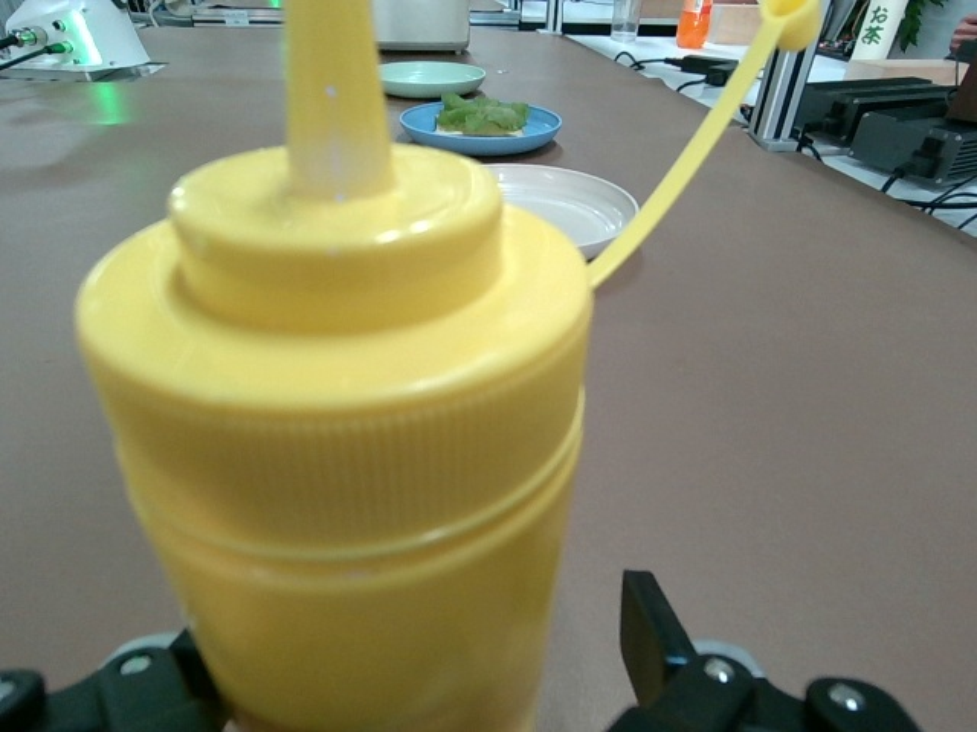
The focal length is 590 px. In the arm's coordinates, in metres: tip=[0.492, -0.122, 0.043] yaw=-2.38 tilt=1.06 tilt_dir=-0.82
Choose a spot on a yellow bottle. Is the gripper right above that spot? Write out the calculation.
Yellow bottle: pixel (333, 354)
Where the gripper would land: (457, 670)
Offset right in the picture ~ -0.008 m
Offset up in the picture ~ -0.046 m (measured parallel to the ground, though from here the point appears above the landing spot)
Picture right, in the arm's axes = (cos(yaw), sin(yaw)) = (cos(-2.38), sin(-2.38)) = (-0.724, -0.690)
Picture up, in the arm's axes = (-sin(yaw), cos(yaw)) = (0.690, -0.724)
Move = offset right * picture right + offset up * picture up = -0.008 * (-0.724, -0.690) + (-0.046) * (0.690, -0.724) = (-0.026, 0.039) m
New position = tip + move = (0.492, -0.122) + (-0.026, 0.039) = (0.466, -0.083) m
Length of the move = sqrt((-0.026)**2 + 0.039**2) = 0.047 m
Lined up (within 0.02 m)? 0.047 >= 0.02, so no
